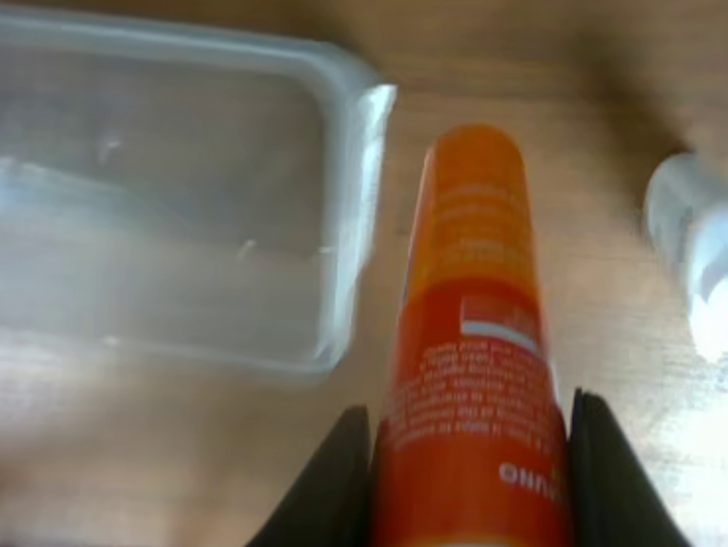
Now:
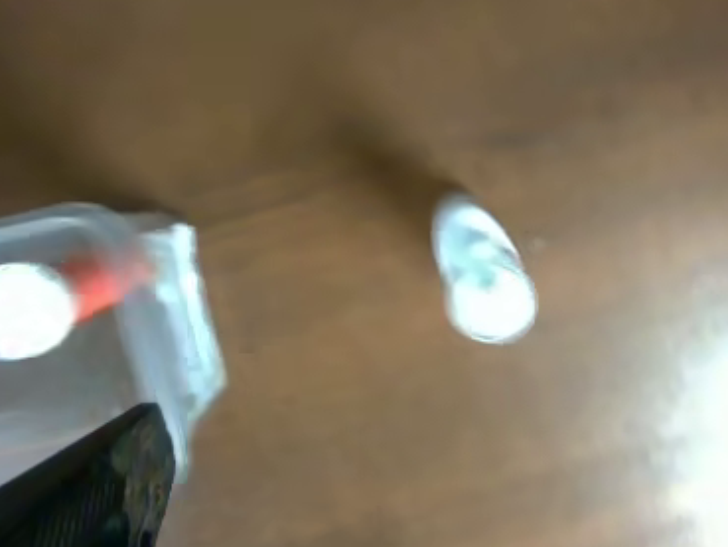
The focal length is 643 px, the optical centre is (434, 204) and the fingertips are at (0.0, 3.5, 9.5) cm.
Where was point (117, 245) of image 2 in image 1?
[346, 94]
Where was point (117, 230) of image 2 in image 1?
[351, 79]
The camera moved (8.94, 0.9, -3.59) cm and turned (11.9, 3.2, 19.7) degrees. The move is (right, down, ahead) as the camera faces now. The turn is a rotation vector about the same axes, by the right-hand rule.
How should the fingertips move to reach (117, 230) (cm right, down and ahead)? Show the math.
In image 1: (351, 79)
Lens distortion: small
Corrected for the turn = (351, 79) rotated by (-11.9, -3.2, -19.7) degrees = (302, 252)
Parallax in x = 302 - 117 = 185 px
Pixels from centre = 302 - 434 = -132 px
Depth = (focal length * move right - pixels from centre * move ahead) / parallax = (643 * 8.94 - (-132) * (-3.59)) / 185 = (5748.42 - 473.88) / 185 = 5274.54 / 185 = 28.5 cm
Right of the camera: about -14.2 cm
Down from the camera: about 1.1 cm
From the fingertips = (right, down, depth) - fingertips = (-14.2, 1.1, 28.5) - (0.0, 3.5, 9.5) = (-14.2, -2.4, 19.0) cm
If I closed now, would that point be between the fingertips? no
